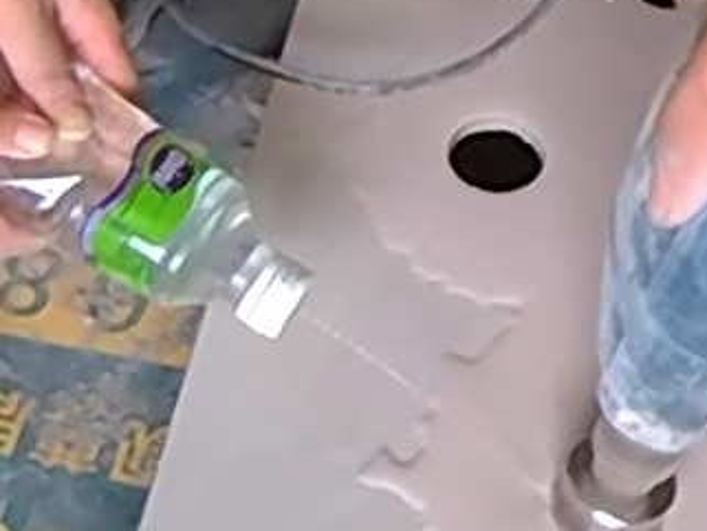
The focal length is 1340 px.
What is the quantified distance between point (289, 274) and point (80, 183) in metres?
0.091

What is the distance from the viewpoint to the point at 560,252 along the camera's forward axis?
0.626 meters

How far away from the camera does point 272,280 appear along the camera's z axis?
0.535 m

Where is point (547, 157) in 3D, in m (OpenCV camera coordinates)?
(0.091, -0.051, 0.654)

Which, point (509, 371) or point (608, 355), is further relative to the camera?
point (509, 371)

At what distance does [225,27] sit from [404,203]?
0.203 meters

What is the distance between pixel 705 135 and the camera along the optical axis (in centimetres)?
38.1

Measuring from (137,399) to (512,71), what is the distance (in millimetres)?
241

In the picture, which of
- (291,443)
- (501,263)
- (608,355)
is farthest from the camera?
(501,263)

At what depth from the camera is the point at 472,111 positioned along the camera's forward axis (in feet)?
2.184

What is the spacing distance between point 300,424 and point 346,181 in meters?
0.129

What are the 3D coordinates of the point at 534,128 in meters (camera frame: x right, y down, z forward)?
(0.086, -0.065, 0.663)

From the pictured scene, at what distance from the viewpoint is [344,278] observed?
0.610m

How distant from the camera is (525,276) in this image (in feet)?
2.026

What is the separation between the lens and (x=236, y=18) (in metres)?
0.779

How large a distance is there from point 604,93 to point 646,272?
0.779 ft

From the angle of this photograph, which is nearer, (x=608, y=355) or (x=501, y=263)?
(x=608, y=355)

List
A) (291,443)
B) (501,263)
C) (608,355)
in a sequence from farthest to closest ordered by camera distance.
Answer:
(501,263) > (291,443) > (608,355)

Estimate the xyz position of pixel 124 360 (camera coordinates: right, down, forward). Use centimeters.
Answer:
(-11.1, 4.6, 64.6)

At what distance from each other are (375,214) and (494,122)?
3.23 inches

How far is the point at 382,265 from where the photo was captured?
617 millimetres

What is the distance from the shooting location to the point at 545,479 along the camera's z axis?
0.563 meters

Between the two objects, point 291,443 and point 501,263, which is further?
point 501,263
